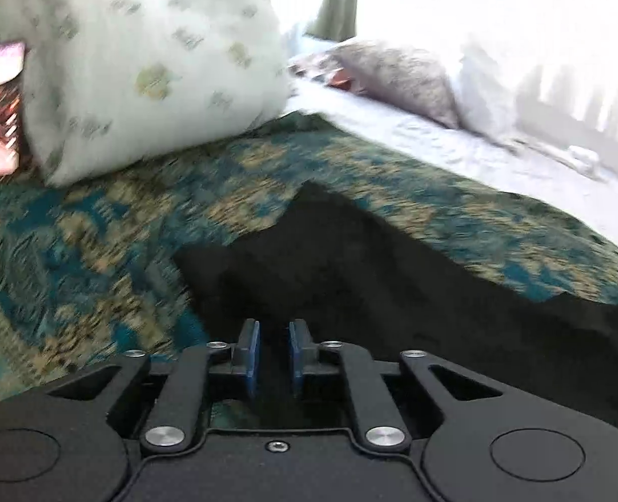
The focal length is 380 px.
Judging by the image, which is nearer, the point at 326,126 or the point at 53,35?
the point at 53,35

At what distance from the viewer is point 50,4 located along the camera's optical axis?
0.852 feet

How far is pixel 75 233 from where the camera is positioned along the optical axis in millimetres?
253

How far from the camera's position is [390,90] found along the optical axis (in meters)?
1.00

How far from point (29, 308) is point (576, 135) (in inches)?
72.29

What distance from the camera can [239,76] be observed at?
457mm

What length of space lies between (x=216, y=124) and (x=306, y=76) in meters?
0.97

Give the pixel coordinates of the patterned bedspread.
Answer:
(78, 262)

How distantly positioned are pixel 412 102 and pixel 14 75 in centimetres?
95.7

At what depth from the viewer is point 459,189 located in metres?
0.52

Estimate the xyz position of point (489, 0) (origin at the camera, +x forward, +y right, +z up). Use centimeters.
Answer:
(124.5, 82.9, 108.5)

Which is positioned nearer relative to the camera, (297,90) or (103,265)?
(103,265)

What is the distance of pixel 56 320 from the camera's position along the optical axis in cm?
19.4

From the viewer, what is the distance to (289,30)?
1.48 metres

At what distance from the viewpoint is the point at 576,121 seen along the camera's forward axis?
4.166 ft

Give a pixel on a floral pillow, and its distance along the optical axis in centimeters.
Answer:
(149, 55), 33.0 centimeters

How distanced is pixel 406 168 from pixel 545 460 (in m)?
0.54

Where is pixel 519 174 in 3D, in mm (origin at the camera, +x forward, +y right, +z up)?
(713, 461, 160)

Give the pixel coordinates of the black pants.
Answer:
(380, 282)

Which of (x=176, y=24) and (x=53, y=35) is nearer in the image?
(x=53, y=35)
